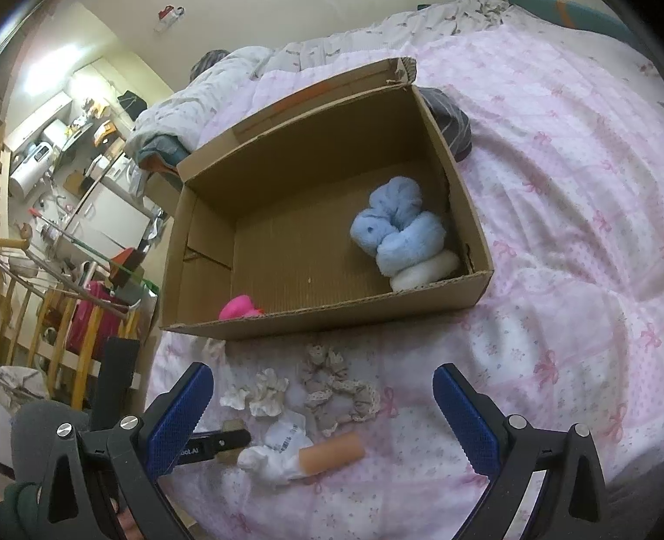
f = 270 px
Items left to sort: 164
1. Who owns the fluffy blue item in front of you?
I can't tell who owns it from the photo.
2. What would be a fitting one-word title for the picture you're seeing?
Sorting
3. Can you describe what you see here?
An open cardboard box holding a fluffy blue item and a bright pink object sits on a pink and white patterned bed cover, with a few small items lying in front of it and a cluttered room behind.
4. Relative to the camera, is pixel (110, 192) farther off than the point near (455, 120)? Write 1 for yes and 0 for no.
1
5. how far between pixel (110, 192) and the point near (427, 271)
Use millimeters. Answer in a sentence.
The distance separating pixel (110, 192) and the point near (427, 271) is roughly 3009 mm.
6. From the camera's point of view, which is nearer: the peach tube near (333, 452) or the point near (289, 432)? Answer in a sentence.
Between the peach tube near (333, 452) and the point near (289, 432), the one closer to the camera is the peach tube.
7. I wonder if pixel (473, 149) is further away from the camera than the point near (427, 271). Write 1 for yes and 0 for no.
1
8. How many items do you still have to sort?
I still have 164 items to sort.
